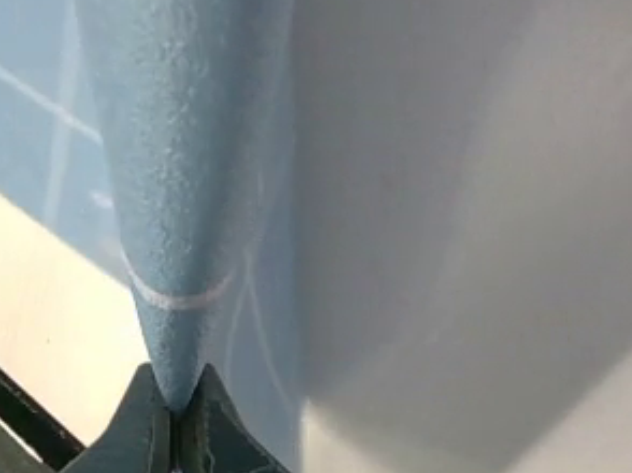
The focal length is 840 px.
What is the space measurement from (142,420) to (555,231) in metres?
0.161

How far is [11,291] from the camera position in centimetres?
40.4

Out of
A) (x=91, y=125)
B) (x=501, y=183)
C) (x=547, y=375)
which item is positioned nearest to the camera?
(x=501, y=183)

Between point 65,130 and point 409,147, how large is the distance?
146 millimetres

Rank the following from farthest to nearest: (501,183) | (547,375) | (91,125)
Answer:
(91,125) → (547,375) → (501,183)

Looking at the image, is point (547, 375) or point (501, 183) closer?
point (501, 183)

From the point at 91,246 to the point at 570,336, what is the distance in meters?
0.197

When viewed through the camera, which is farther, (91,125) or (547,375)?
(91,125)

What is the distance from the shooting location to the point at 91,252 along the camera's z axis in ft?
1.158

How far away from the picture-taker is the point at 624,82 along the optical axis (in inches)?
8.45

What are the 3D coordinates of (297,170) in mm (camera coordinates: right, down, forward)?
(-7, -21, 276)

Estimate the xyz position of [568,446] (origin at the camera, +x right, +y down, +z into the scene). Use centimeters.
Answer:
(7.8, 6.6, 27.2)

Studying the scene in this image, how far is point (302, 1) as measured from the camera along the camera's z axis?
247 mm

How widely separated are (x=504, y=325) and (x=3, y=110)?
21.8 cm

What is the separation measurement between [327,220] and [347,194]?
1.3 cm

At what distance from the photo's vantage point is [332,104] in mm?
258

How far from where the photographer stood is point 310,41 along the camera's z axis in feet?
0.827

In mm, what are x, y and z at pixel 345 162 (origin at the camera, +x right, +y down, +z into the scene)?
(8, -23, 265)

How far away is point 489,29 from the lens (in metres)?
0.225

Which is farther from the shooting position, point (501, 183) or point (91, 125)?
point (91, 125)

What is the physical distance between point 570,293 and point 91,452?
18.0cm

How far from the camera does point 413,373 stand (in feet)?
0.954

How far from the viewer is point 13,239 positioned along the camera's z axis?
14.97 inches
